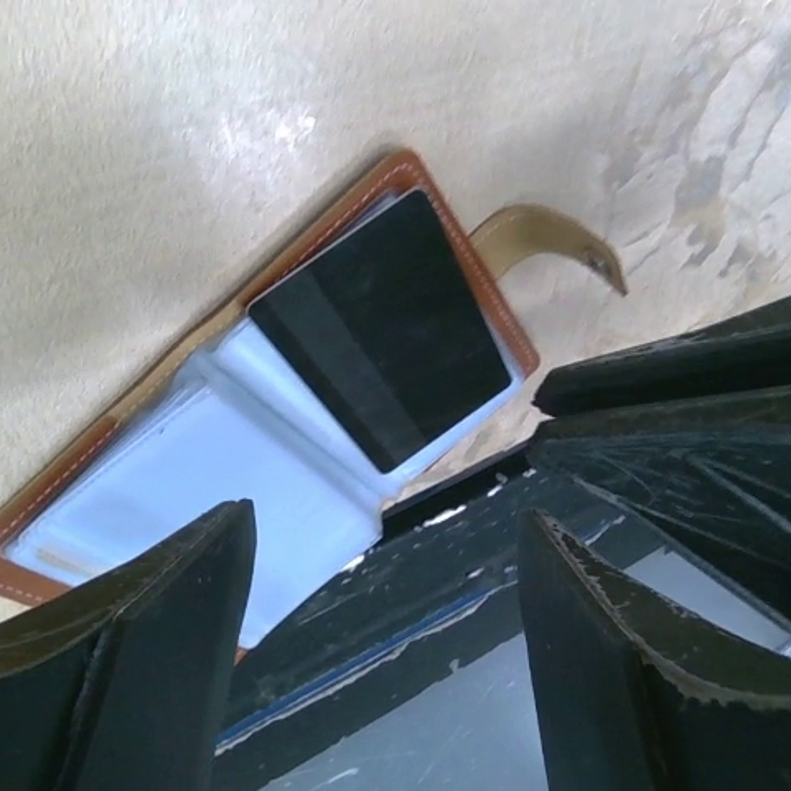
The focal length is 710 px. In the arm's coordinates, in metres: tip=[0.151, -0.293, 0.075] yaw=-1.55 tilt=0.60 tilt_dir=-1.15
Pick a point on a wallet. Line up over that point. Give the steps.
Wallet: at (285, 386)
Where the gripper would land: (271, 383)
Offset right in the picture ≈ 0.004 m
Offset up in the picture ≈ -0.003 m
Picture right, in the arm's axes = (cos(yaw), sin(yaw)) = (cos(-1.55), sin(-1.55)) = (0.021, -1.000)
Picture up, in the arm's axes = (-sin(yaw), cos(yaw)) = (1.000, 0.021)
Move = offset right × picture right + offset up × picture up = 0.004 × (0.021, -1.000) + (-0.003) × (1.000, 0.021) = (-0.003, -0.004) m
Target = tip + move = (0.151, -0.293) + (-0.003, -0.004) = (0.148, -0.297) m
Length of the move = √((-0.003)² + (-0.004)²) = 0.005 m
Lined up already (within 0.02 m)? 0.005 < 0.02, so yes
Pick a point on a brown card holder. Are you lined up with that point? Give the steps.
Brown card holder: at (524, 231)
Where the gripper would land: (271, 383)
Offset right in the picture ≈ 0.087 m
Offset up in the picture ≈ 0.022 m
Picture right, in the arm's axes = (cos(yaw), sin(yaw)) = (cos(-1.55), sin(-1.55)) = (0.021, -1.000)
Picture up, in the arm's axes = (-sin(yaw), cos(yaw)) = (1.000, 0.021)
Move = offset right × picture right + offset up × picture up = 0.087 × (0.021, -1.000) + 0.022 × (1.000, 0.021) = (0.024, -0.087) m
Target = tip + move = (0.151, -0.293) + (0.024, -0.087) = (0.175, -0.380) m
Length of the move = √(0.024² + (-0.087)²) = 0.090 m
Lined up (within 0.02 m)? 0.090 ≥ 0.02, so no
